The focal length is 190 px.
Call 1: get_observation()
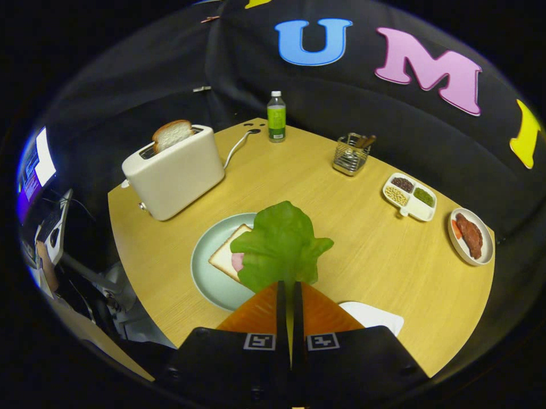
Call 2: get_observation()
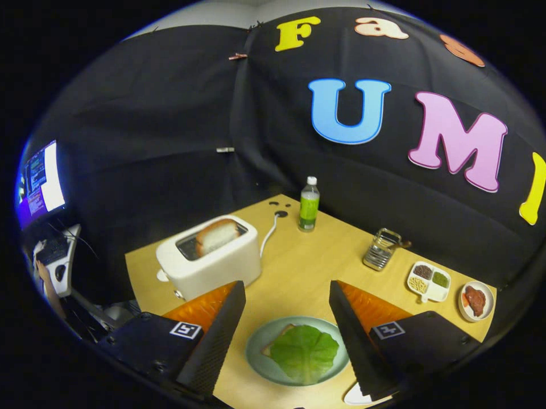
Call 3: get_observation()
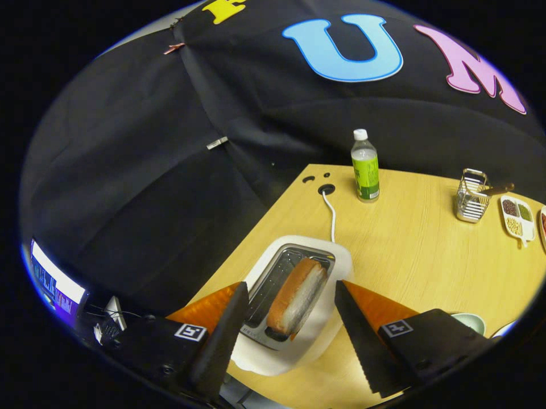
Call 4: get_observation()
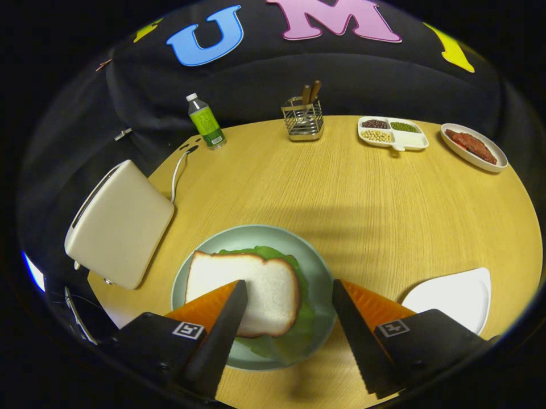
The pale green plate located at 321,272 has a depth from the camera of 0.161 metres.
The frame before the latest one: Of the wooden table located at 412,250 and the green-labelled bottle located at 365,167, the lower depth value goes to the wooden table.
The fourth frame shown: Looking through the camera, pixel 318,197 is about 0.263 metres away.
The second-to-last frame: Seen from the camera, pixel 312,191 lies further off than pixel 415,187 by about 0.167 metres.
